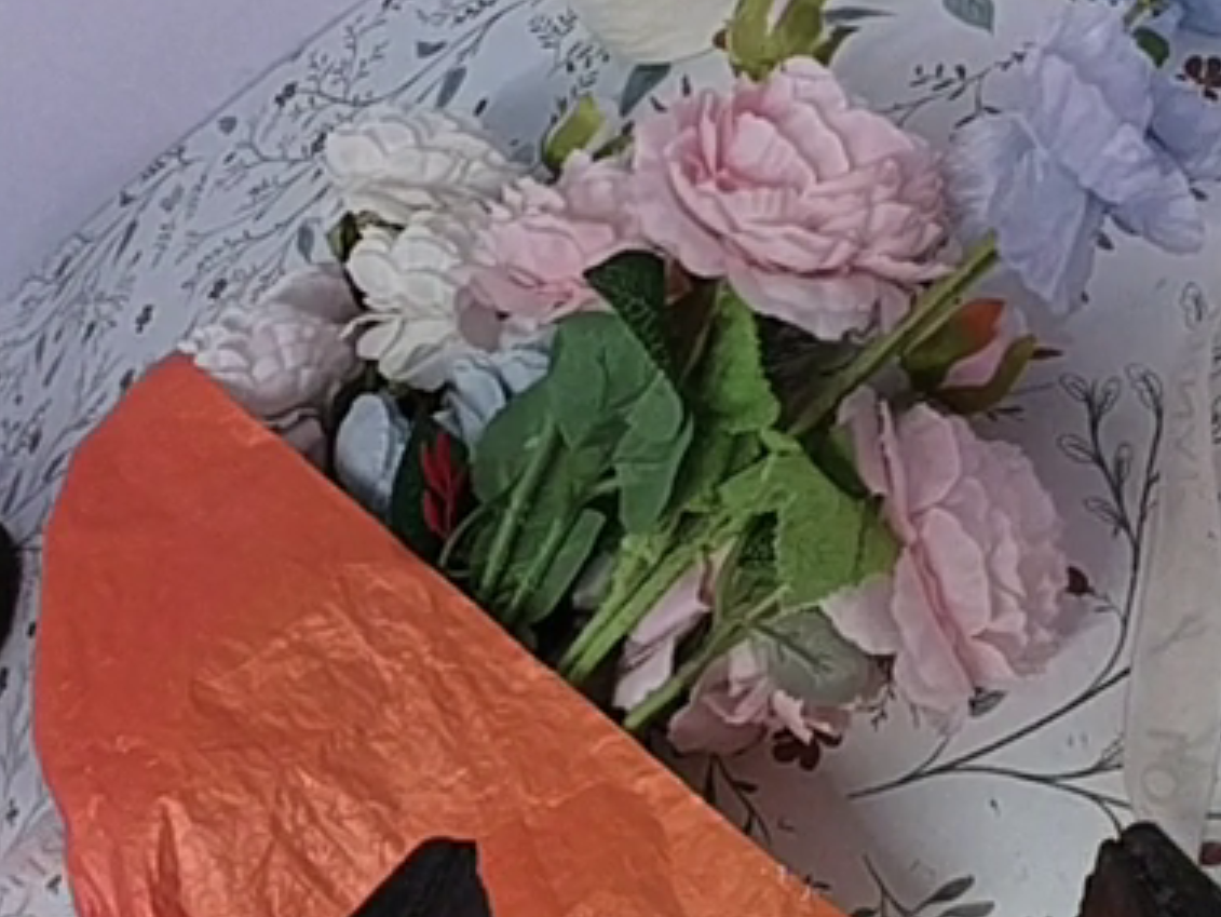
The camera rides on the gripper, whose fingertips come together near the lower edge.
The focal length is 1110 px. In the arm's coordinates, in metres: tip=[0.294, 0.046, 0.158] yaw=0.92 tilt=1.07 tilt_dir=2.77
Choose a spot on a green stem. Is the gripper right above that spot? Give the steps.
Green stem: pixel (937, 306)
Spot straight below the gripper: (1111, 899)
Error right in the image ~ -0.014 m
Error up in the image ~ 0.130 m
Image right, in the arm's axes = (cos(yaw), sin(yaw)) = (cos(0.92), sin(0.92)) = (0.606, 0.796)
Image up, in the arm's axes = (-sin(yaw), cos(yaw)) = (-0.796, 0.606)
Move = error right * image right + error up * image up = -0.014 * (0.606, 0.796) + 0.130 * (-0.796, 0.606) = (-0.112, 0.068) m
Target = tip + move = (0.294, 0.046) + (-0.112, 0.068) = (0.182, 0.114) m
Length of the move = sqrt((-0.112)**2 + 0.068**2) = 0.131 m
Lined up (within 0.02 m)? 0.131 >= 0.02, so no
